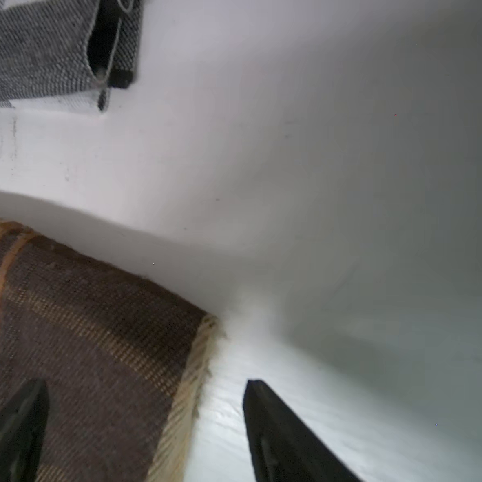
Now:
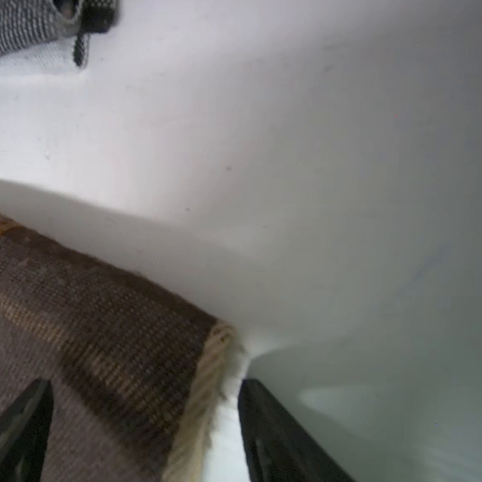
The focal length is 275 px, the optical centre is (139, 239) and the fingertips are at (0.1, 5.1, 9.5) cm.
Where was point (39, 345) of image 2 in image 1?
[62, 332]
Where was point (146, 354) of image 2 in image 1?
[153, 336]
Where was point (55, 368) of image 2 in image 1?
[75, 351]
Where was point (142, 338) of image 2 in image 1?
[150, 324]
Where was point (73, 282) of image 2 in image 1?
[94, 282]
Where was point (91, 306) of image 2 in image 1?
[109, 300]
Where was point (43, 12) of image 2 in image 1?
[82, 75]
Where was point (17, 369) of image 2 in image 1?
[40, 354]
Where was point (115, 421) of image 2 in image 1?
[127, 390]
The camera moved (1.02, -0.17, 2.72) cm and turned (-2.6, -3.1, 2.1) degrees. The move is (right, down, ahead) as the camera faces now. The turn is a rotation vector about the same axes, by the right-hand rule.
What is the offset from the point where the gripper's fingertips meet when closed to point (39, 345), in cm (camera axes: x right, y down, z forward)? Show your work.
Match in image 1: (62, 332)
Lens distortion: small
With the camera's turn undone = (62, 332) rotated by (2.6, 3.1, -2.1) degrees = (82, 320)
Disparity in x = 82 - 39 = 43 px
Pixels from centre = 82 - 139 = -57 px
Depth = (focal length · move right - pixels from centre · move ahead) / disparity = (275 · 1.02 - (-57) · 2.72) / 43 = (280.5 - (-155.04)) / 43 = 435.54 / 43 = 10.1 cm
Right of the camera ≈ -3.7 cm
Down from the camera ≈ 3.6 cm
From the fingertips = (right, down, depth) - fingertips = (-3.7, 3.6, 10.1) - (0.1, 5.1, 9.5) = (-3.8, -1.5, 0.6) cm
Between the fingers? maybe
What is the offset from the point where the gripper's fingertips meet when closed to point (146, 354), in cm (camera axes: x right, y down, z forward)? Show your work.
Match in image 1: (153, 336)
Lens distortion: small
With the camera's turn undone = (153, 336) rotated by (2.6, 3.1, -2.1) degrees = (171, 322)
Disparity in y = 322 - 354 = -32 px
Pixels from centre = 322 - 239 = 83 px
Depth = (focal length · move down - pixels from centre · move ahead) / disparity = (275 · (-0.17) - 83 · 2.72) / (-32) = (-46.75 - 225.76) / (-32) = -272.51 / (-32) = 8.5 cm
Right of the camera ≈ 0.2 cm
Down from the camera ≈ 3.3 cm
From the fingertips = (right, down, depth) - fingertips = (0.2, 3.3, 8.5) - (0.1, 5.1, 9.5) = (0.1, -1.8, -1.0) cm
Between the fingers? no
